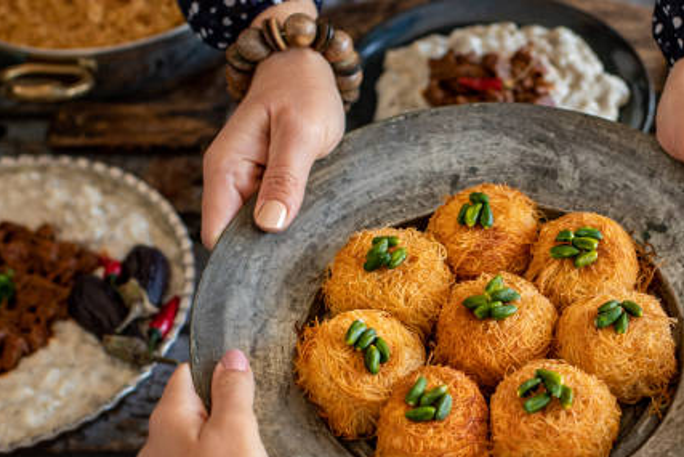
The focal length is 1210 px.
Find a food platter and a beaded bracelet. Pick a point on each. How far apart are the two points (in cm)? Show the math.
Food platter: pixel (407, 191), depth ~ 76.3 cm
Beaded bracelet: pixel (295, 39), depth ~ 82.7 cm
Offset across the image ~ 13.7 cm
Depth offset = 82.7 - 76.3 = 6.4 cm
Distance = sqrt(offset across the image**2 + depth offset**2) = sqrt(13.7**2 + 6.4**2) = 15.1 cm
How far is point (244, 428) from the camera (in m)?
0.655
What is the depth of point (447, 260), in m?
0.746
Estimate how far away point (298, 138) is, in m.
0.765
